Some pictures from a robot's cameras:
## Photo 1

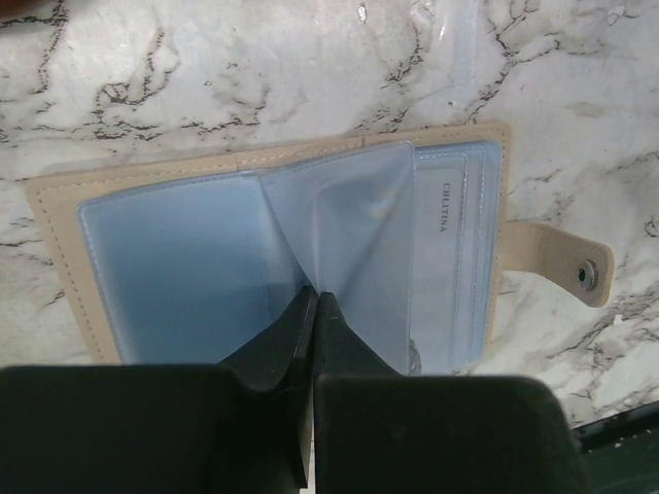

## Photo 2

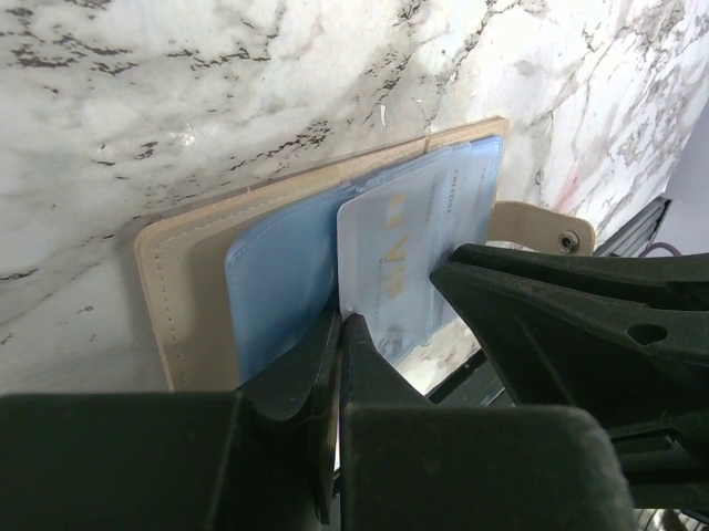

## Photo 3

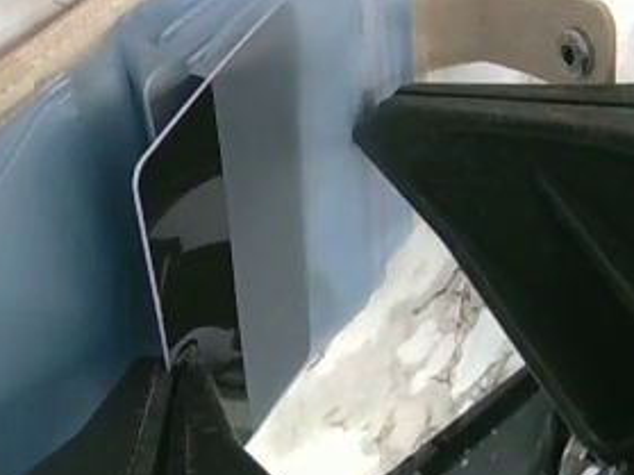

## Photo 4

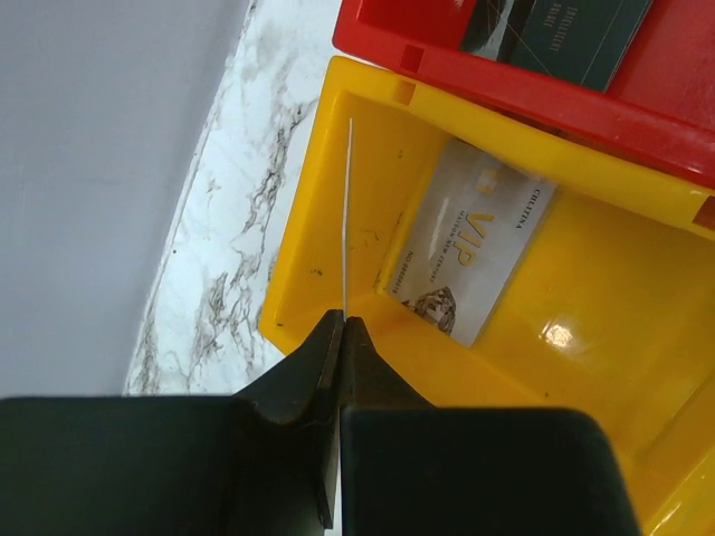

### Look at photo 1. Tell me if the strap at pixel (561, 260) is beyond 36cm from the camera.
no

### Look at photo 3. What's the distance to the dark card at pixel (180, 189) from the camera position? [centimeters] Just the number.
13.9

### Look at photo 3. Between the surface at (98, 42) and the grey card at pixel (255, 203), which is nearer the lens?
surface at (98, 42)

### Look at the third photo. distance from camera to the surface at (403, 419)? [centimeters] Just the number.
29.0

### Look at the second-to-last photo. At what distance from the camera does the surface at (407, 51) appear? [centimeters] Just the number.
19.9

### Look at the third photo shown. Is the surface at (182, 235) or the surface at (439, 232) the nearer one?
surface at (182, 235)

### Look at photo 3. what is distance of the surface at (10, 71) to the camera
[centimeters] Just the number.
12.4

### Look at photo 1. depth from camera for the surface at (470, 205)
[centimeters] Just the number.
15.6

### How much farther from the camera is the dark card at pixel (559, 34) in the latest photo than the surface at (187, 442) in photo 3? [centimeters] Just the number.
5.9

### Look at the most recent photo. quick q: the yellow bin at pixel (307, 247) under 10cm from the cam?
no

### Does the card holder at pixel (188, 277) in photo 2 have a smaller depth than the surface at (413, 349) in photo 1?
yes

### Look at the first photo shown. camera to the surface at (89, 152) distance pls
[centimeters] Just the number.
11.7

